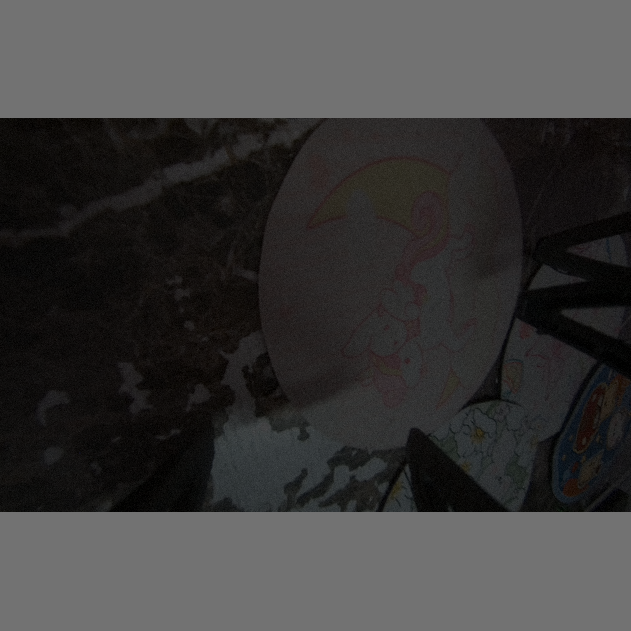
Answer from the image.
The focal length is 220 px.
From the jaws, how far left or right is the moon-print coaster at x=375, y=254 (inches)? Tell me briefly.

Looks like 1.3 inches to the right.

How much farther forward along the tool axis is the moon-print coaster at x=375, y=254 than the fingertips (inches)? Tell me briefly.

About 2.0 inches.

